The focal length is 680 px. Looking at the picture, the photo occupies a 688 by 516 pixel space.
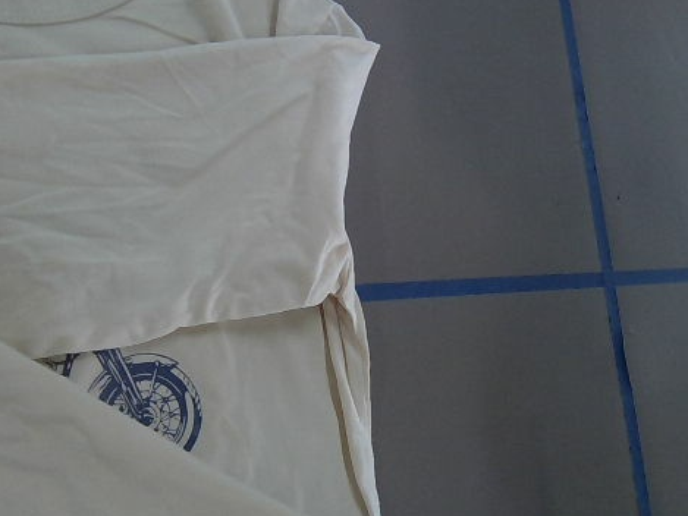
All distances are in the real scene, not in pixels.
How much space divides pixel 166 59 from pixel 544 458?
30.8 cm

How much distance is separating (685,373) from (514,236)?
6.50 inches

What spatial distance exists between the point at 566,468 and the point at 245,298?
0.225 m

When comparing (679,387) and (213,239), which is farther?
(679,387)

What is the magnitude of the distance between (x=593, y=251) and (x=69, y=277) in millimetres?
321

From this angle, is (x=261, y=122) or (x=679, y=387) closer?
(x=261, y=122)

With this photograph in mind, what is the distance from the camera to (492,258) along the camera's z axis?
415 mm

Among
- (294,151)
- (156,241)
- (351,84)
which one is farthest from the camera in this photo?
(351,84)

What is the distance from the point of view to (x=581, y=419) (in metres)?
0.418

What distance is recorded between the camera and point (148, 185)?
0.337 metres

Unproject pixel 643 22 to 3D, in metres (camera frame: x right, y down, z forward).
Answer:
(0.229, -0.180, 0.519)

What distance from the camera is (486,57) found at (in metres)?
0.446

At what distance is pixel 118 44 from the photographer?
0.348m

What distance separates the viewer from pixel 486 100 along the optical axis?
439 millimetres

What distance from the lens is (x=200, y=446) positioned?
1.052 ft

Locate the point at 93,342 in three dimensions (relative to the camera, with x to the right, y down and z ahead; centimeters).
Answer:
(-11.1, 3.8, 30.8)

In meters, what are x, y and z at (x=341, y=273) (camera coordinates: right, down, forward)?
(-0.001, 0.008, 0.350)

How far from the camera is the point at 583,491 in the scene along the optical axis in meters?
0.408

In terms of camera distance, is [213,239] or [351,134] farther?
[351,134]

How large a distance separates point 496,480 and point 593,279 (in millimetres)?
150

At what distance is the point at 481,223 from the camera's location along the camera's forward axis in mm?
417

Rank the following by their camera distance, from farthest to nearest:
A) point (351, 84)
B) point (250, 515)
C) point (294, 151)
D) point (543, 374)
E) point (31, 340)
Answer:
point (543, 374), point (351, 84), point (294, 151), point (31, 340), point (250, 515)

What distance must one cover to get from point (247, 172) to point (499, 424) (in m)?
0.203
